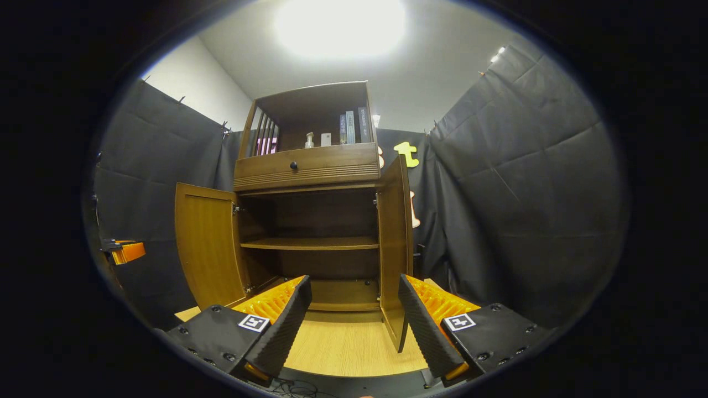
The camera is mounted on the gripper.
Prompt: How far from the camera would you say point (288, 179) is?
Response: 57.5 cm

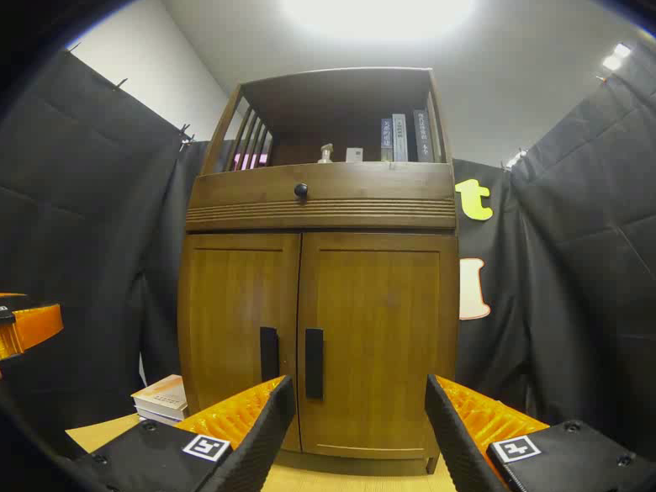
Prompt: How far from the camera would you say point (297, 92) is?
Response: 73.4 cm

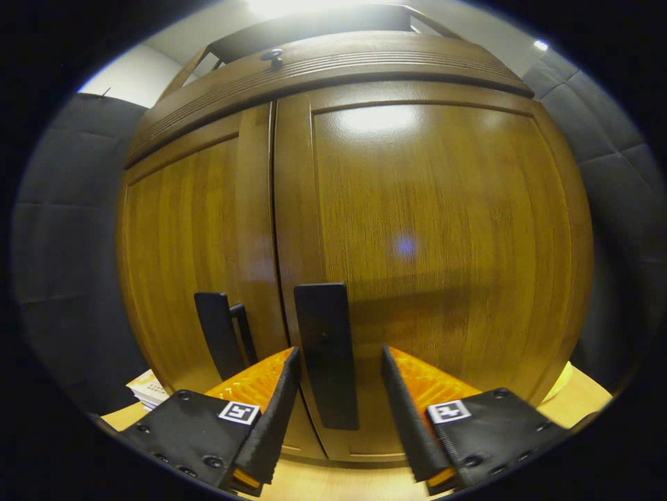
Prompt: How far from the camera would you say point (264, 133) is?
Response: 16.0 cm

